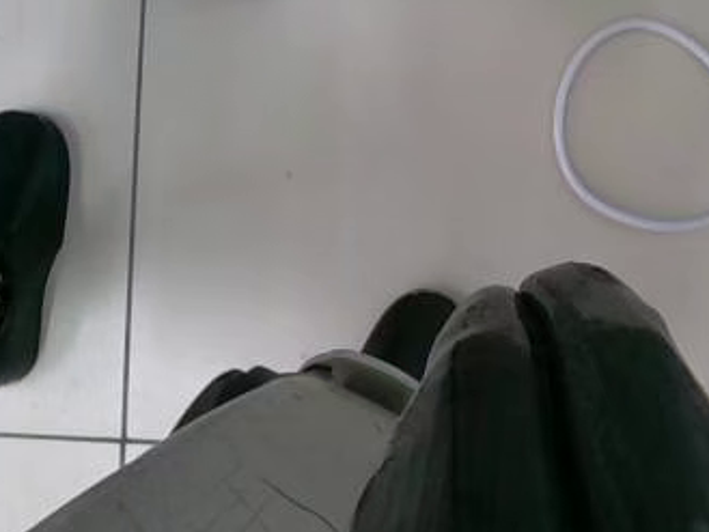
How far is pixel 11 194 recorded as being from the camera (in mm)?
645

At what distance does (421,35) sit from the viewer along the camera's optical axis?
635 millimetres

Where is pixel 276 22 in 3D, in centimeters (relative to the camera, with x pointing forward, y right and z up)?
(64.6, -5.6, 17.9)

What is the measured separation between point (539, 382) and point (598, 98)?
0.60 meters

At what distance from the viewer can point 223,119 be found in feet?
2.15

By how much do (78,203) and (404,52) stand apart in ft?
0.87

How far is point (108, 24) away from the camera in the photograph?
0.66 meters

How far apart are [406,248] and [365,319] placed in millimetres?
61

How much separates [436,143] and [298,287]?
14.7cm

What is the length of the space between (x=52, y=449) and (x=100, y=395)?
5.3cm

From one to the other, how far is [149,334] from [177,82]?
187 millimetres

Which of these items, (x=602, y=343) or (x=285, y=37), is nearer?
(x=602, y=343)

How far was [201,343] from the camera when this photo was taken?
26.23 inches

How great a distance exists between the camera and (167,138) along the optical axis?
66.1cm

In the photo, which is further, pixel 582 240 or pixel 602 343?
pixel 582 240

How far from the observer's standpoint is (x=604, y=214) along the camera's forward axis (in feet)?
2.06

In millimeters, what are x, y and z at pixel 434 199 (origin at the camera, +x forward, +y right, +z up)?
(640, 59, 49)

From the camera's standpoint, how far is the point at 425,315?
0.63 m

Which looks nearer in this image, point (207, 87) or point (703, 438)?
point (703, 438)

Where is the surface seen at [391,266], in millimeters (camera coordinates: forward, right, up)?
(646, 28, 0)

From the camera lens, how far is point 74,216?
2.208ft
